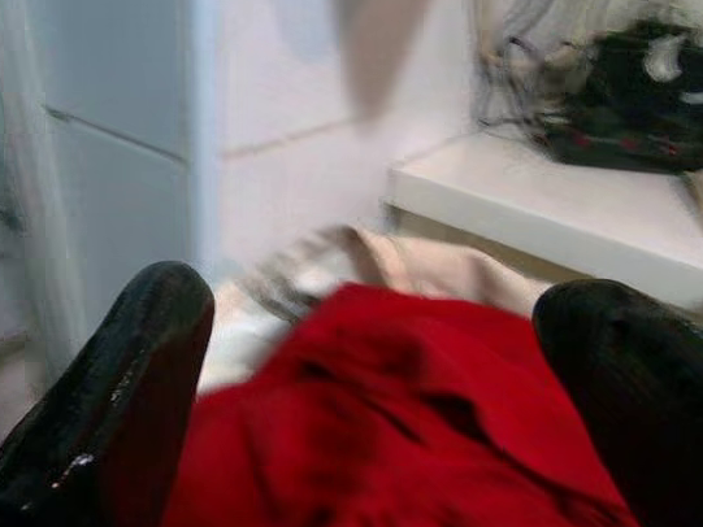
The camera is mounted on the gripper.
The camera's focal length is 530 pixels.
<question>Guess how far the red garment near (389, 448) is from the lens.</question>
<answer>About 183 mm.</answer>
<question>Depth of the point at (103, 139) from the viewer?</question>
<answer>About 302 mm.</answer>
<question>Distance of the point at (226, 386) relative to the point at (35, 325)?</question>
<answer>About 292 mm.</answer>
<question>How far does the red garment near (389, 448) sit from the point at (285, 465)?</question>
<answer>About 37 mm.</answer>
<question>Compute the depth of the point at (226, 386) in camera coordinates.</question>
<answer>About 217 mm.</answer>
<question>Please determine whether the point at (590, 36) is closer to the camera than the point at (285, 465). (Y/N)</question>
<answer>N.</answer>
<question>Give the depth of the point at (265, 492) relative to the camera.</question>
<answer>About 167 mm.</answer>
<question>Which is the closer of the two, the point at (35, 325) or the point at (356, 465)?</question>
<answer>The point at (356, 465).</answer>
